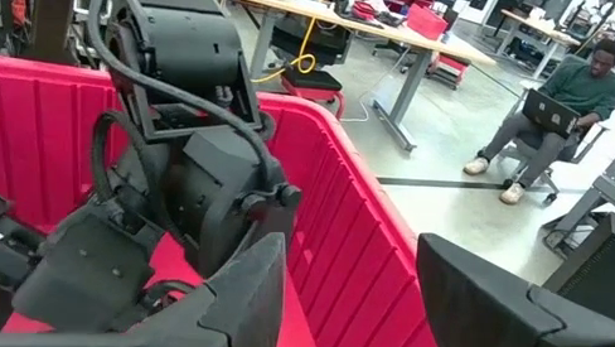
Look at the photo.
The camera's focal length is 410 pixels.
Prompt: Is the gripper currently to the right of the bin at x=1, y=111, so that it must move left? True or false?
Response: True.

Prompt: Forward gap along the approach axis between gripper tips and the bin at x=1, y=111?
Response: 29.5 cm.

